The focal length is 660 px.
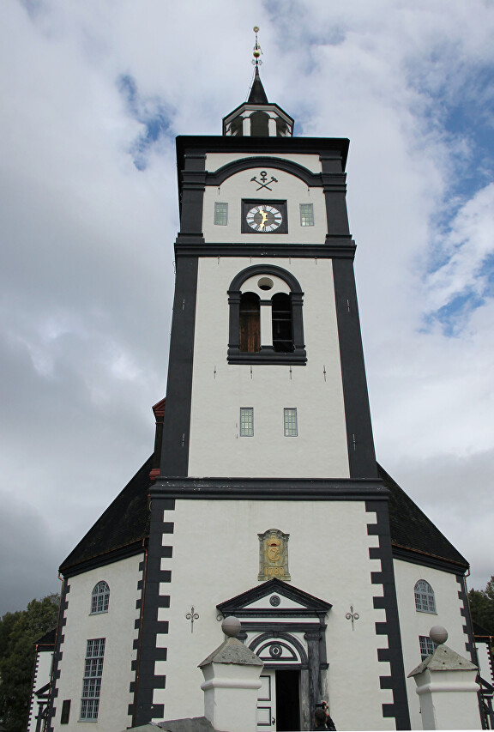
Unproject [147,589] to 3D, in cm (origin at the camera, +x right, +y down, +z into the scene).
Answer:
(-224, 507, 1491)

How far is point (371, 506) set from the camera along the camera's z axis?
1627cm

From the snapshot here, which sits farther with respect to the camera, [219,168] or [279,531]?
[219,168]

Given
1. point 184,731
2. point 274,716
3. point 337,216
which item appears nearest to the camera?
point 184,731

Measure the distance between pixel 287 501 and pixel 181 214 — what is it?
34.4ft

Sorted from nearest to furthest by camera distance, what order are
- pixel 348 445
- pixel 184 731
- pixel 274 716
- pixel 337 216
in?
pixel 184 731
pixel 274 716
pixel 348 445
pixel 337 216

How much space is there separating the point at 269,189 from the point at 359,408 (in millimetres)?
8722

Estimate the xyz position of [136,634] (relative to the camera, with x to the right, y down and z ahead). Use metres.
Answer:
(-2.86, 6.98, 17.11)

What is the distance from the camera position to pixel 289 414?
1766 centimetres

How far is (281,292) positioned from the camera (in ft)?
65.9

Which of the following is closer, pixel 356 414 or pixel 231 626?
pixel 231 626

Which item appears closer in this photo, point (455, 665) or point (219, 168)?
point (455, 665)

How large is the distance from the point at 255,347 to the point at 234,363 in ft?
4.77

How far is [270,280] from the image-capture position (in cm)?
2020

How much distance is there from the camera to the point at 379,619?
14.9 metres

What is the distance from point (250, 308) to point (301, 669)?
1041cm

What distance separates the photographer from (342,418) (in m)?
17.7

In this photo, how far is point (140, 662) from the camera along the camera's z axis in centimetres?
1473

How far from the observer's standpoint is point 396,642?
1472 cm

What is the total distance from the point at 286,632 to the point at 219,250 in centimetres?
1137

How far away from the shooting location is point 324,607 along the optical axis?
14906mm

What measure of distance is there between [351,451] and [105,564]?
26.8ft

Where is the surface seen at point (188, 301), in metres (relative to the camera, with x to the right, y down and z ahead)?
(-1.75, -1.92, 19.62)
